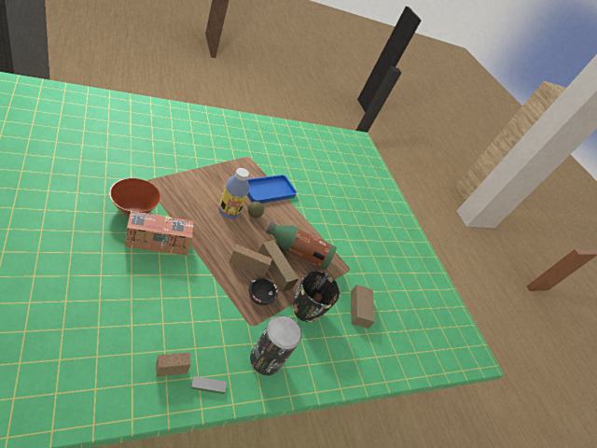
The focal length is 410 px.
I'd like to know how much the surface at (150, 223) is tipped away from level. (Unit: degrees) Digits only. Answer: 0
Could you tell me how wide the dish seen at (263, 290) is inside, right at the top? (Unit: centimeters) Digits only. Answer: 5.8
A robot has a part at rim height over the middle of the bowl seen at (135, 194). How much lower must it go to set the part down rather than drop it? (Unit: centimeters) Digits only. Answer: 5.1
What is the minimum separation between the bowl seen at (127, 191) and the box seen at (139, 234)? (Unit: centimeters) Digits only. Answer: 0.7
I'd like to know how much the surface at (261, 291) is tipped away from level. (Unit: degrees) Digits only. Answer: 0
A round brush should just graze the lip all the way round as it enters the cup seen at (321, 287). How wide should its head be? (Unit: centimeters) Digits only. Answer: 8.4
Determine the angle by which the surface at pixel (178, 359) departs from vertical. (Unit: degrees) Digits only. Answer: 90
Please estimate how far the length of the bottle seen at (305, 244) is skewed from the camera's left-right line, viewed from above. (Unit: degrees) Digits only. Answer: 18
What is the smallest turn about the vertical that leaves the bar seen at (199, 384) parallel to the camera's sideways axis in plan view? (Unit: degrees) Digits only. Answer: 1
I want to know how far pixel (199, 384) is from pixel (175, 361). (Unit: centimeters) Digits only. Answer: 6.1
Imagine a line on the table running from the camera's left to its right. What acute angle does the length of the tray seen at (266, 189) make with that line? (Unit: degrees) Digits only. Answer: 32
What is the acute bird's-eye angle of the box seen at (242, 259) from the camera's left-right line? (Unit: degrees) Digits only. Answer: 12
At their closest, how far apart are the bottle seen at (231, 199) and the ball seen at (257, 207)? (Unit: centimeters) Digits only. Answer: 1.5
